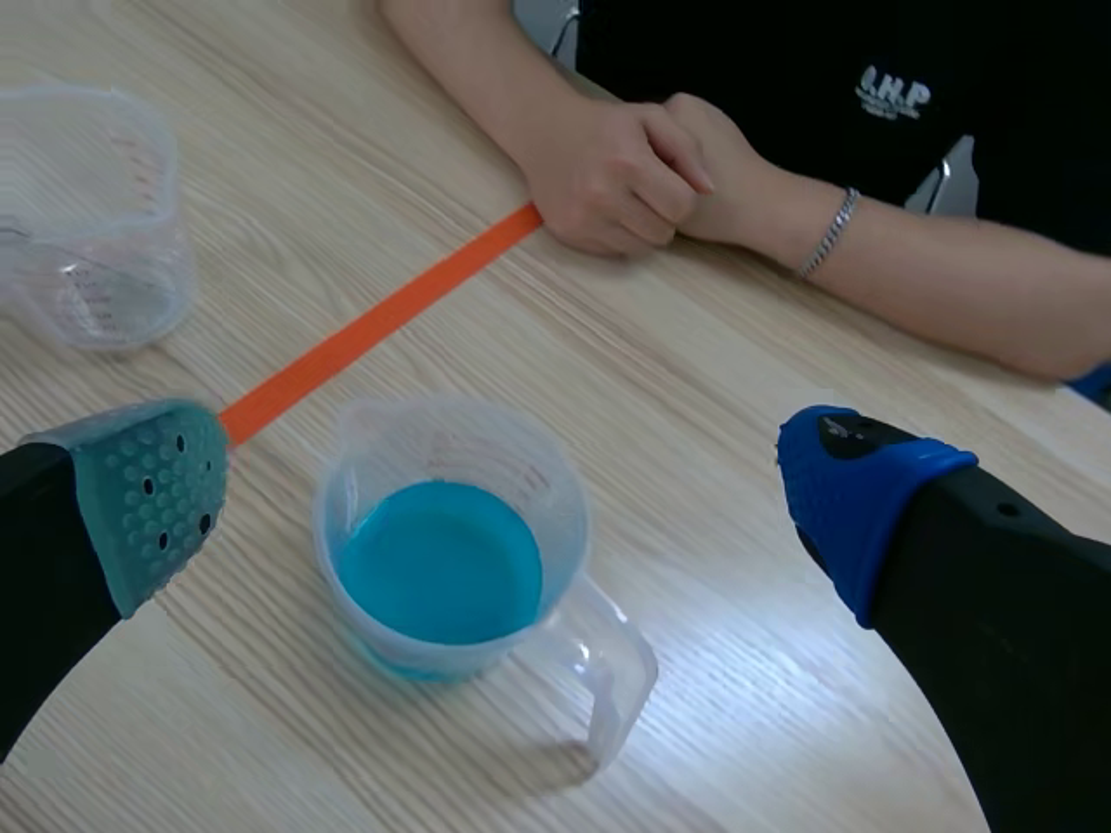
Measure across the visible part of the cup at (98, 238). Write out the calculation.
True size ~ 11.3 cm
Endpoints: (98, 91), (98, 347)
Apparent size = 347 - 91 = 256 px
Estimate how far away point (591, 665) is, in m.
0.23
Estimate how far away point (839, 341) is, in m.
0.45
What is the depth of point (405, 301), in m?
0.38
